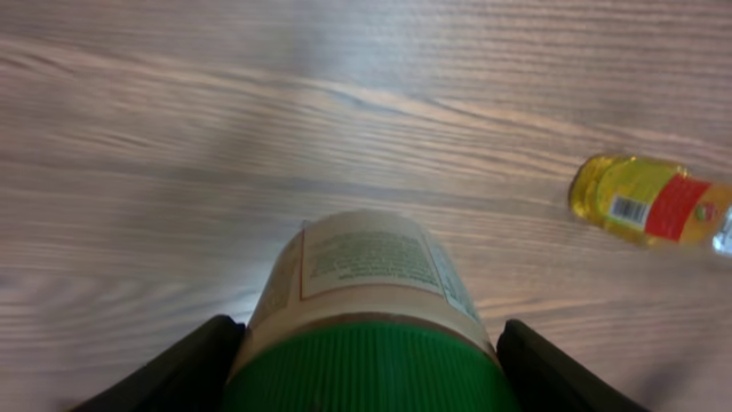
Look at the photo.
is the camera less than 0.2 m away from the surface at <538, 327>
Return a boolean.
False
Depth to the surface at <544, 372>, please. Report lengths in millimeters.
69 mm.
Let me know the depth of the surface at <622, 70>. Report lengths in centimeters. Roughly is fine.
30 cm.
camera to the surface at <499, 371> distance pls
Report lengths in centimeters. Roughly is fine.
8 cm.
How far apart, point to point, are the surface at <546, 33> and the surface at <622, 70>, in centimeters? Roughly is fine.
8 cm.
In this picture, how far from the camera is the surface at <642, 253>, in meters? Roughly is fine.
0.35 m.
